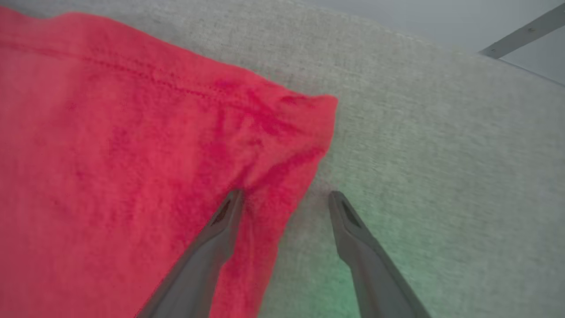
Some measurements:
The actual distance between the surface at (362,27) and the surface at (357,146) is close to 7.7 centimeters.
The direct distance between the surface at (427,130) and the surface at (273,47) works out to 10.7 centimeters.
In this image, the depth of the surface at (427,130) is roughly 13.1 centimeters.
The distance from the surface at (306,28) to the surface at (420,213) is 13.2 centimeters.
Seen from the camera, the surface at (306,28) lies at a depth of 13.5 centimeters.
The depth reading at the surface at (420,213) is 12.7 centimeters.
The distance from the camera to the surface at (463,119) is 13.1 centimeters.
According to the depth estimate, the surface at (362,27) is 13.6 centimeters from the camera.
